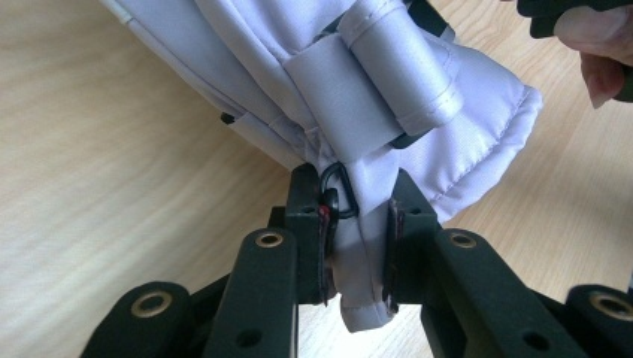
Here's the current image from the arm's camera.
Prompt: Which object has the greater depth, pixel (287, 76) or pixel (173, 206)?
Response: pixel (173, 206)

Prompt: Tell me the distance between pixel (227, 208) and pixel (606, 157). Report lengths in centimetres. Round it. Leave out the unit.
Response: 29

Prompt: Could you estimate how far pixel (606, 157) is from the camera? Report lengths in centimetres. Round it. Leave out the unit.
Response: 26

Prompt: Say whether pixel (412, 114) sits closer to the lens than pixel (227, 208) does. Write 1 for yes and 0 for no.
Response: 1

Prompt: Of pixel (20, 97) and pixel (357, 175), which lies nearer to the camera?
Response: pixel (357, 175)

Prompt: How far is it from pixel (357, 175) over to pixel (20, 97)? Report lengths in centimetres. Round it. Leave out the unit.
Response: 17

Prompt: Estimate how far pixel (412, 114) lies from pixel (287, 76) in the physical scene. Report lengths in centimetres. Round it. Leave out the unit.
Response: 3

